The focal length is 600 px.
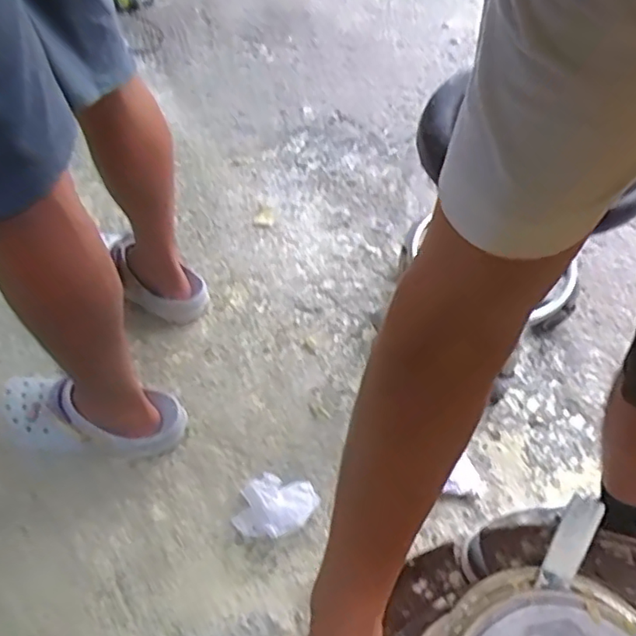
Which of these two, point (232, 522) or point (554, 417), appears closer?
point (232, 522)

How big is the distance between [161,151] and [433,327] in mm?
664

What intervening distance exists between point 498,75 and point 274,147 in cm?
124.5

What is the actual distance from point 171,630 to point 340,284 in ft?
2.111

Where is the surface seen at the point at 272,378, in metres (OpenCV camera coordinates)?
(-0.077, 0.102, 1.025)

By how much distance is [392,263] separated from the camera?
1.192 meters

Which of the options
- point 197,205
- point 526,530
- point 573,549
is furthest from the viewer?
point 197,205

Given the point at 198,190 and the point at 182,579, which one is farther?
the point at 198,190

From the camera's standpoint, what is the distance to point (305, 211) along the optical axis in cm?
129.1

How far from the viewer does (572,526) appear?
1.298ft

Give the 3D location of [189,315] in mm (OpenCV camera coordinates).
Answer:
(-228, -5, 1068)

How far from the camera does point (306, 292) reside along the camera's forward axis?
1.139 m

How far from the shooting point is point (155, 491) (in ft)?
2.905

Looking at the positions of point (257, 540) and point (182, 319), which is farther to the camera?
point (182, 319)

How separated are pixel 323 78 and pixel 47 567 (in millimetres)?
1320

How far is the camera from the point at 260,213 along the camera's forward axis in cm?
127.1

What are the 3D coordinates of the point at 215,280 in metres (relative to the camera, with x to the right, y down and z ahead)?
(-0.195, -0.072, 1.147)

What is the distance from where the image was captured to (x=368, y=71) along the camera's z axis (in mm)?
1651

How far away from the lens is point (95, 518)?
877 mm

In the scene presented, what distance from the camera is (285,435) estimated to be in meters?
0.944

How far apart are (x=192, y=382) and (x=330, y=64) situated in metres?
1.065

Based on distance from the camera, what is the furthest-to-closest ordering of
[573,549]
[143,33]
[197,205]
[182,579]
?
[143,33] > [197,205] > [182,579] > [573,549]

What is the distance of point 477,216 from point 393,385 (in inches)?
4.61
